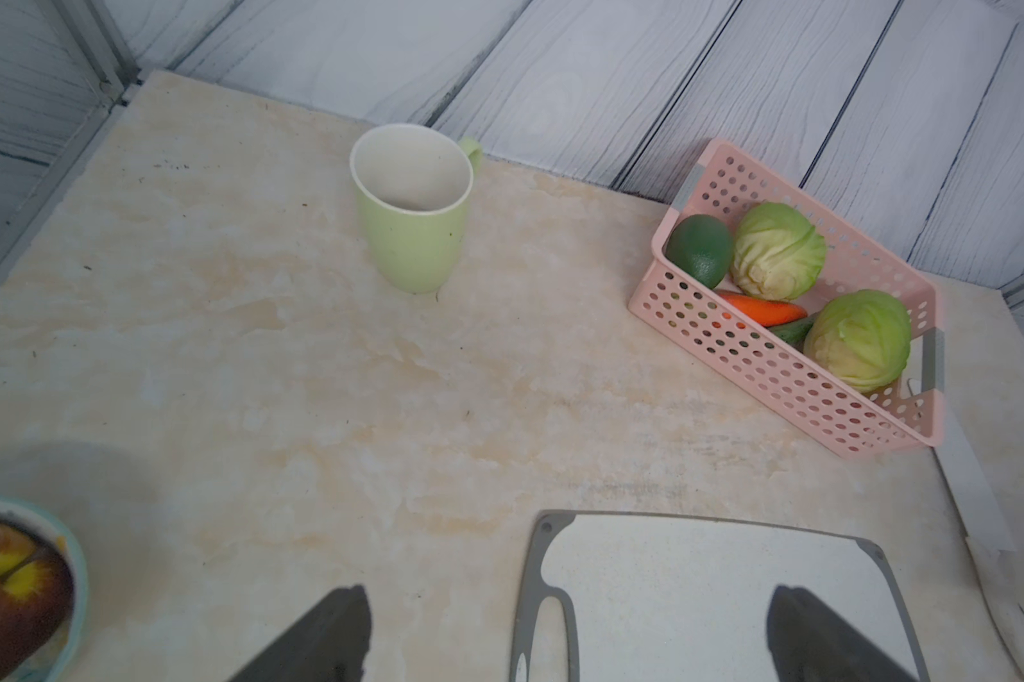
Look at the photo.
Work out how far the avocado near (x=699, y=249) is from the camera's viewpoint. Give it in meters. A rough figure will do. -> ~0.40 m
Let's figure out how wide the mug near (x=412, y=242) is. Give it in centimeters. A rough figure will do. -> ~7 cm
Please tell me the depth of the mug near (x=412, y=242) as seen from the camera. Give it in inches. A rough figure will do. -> ~12 in
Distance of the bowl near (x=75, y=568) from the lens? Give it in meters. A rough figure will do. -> ~0.20 m
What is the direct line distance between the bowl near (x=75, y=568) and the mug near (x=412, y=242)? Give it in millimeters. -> ~231 mm
